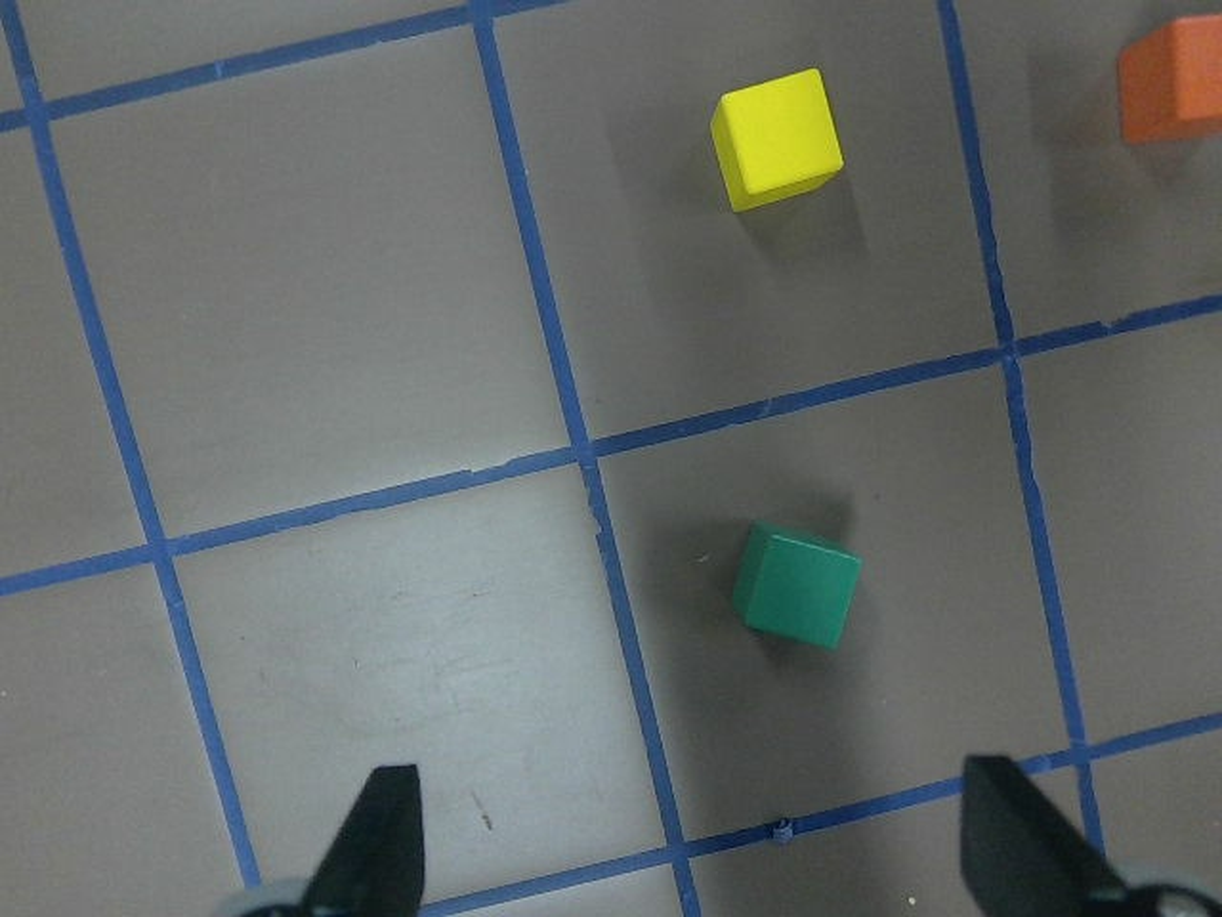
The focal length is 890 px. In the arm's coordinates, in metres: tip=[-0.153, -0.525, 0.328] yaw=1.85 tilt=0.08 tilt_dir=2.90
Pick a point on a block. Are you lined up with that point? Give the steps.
Block: pixel (774, 132)
Going straight down, the gripper lands at: (621, 537)
Offset right in the picture ≈ 0.077 m
Offset up in the picture ≈ 0.203 m
Picture right, in the arm's axes = (cos(yaw), sin(yaw)) = (cos(1.85), sin(1.85)) = (-0.276, 0.961)
Picture up, in the arm's axes = (-sin(yaw), cos(yaw)) = (-0.961, -0.276)
Move = offset right × picture right + offset up × picture up = 0.077 × (-0.276, 0.961) + 0.203 × (-0.961, -0.276) = (-0.216, 0.018) m
Goal = tip + move = (-0.153, -0.525) + (-0.216, 0.018) = (-0.369, -0.507) m
Length of the move = √((-0.216)² + 0.018²) = 0.217 m
Lined up (within 0.02 m)? 0.217 ≥ 0.02, so no
